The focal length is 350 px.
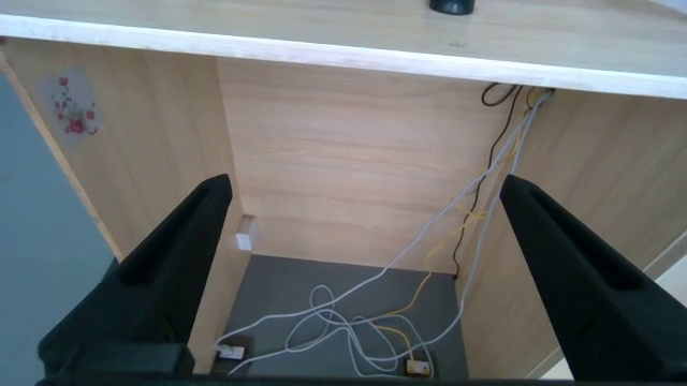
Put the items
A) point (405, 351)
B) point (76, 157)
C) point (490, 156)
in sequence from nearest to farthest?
1. point (76, 157)
2. point (490, 156)
3. point (405, 351)

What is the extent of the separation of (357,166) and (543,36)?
65.8 centimetres

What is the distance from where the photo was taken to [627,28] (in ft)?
1.217

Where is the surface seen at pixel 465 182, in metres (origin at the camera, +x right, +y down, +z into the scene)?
(0.337, -0.041, 0.979)

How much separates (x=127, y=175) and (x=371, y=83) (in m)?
0.529

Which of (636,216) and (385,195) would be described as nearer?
(636,216)

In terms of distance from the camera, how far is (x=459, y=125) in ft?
2.833

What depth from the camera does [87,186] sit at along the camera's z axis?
1.430ft

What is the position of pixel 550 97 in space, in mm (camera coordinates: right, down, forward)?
(441, -214, 754)

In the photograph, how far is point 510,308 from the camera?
0.842 metres

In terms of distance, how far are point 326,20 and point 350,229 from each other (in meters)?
0.867

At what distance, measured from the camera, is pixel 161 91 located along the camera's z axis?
0.584m

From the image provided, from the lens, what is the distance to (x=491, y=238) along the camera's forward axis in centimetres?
96.7

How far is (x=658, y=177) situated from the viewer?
1.597 feet

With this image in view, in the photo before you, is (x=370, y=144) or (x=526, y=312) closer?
(x=526, y=312)

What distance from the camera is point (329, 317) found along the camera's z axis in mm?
1135

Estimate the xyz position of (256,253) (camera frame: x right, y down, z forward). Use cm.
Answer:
(-30.8, 20.0, 126.8)

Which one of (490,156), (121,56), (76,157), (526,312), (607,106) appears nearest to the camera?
(76,157)

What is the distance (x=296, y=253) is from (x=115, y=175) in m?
0.816

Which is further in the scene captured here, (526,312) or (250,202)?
(250,202)

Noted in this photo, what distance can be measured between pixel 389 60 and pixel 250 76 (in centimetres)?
62.0

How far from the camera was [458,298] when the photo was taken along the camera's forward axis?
1168mm

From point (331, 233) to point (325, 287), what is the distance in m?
0.191
